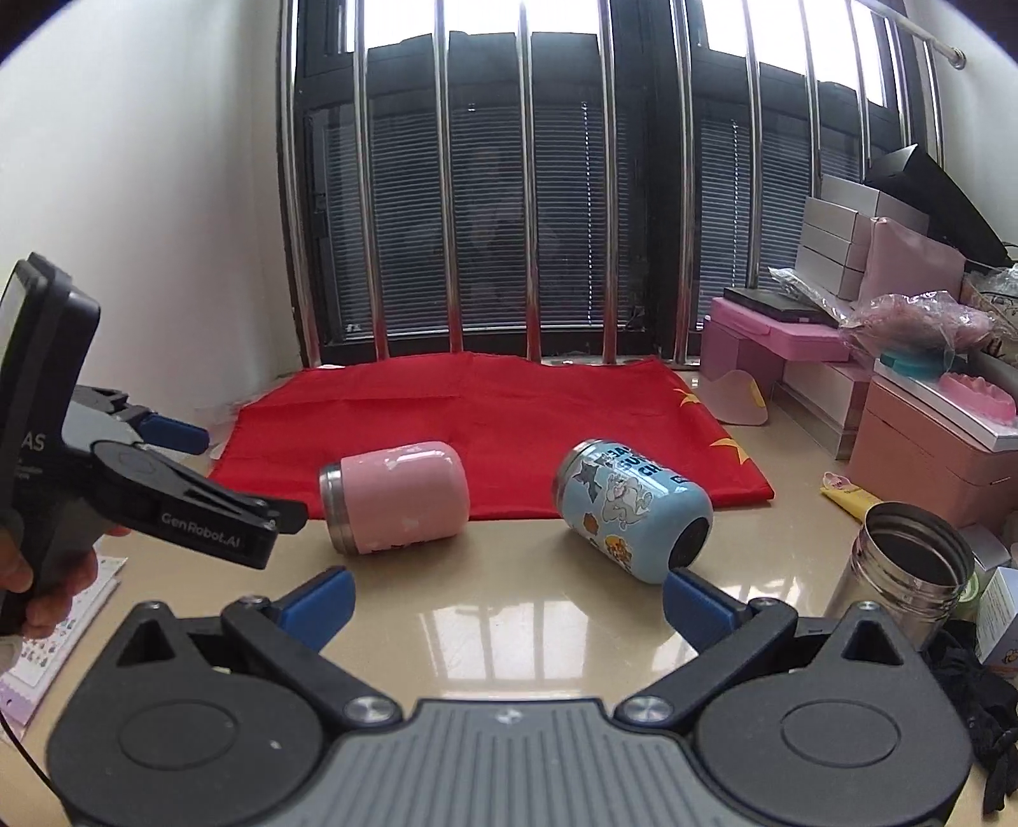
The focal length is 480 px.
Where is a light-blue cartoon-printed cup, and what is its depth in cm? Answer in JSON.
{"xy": [641, 512], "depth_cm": 31.0}
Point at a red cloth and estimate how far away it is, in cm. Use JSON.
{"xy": [510, 415], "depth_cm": 55.6}
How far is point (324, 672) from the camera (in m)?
0.06
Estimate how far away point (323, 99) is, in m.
0.59
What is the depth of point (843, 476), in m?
0.46
